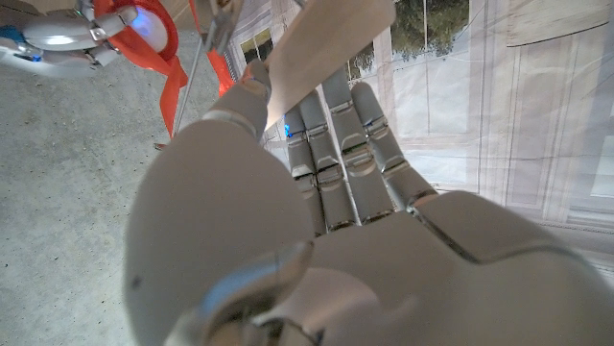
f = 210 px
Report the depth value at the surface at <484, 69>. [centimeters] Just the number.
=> 43.1
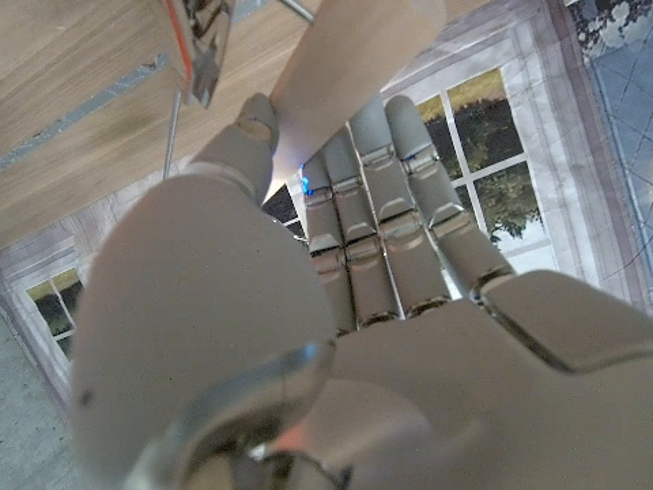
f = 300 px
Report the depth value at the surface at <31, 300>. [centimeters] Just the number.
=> 71.6
